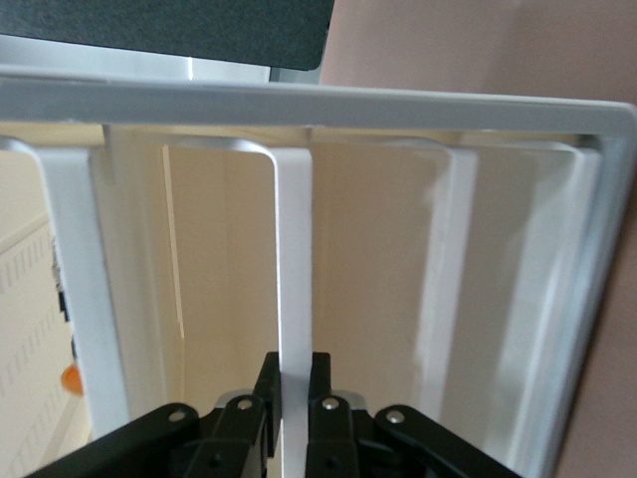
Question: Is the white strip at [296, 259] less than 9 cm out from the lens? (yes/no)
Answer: No

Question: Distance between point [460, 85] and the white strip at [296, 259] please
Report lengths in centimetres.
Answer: 22.6

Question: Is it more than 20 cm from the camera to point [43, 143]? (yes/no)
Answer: No

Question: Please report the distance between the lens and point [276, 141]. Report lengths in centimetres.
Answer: 13.2

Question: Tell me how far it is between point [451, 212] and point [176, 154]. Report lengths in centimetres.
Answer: 26.8

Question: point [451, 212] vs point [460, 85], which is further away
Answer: point [460, 85]

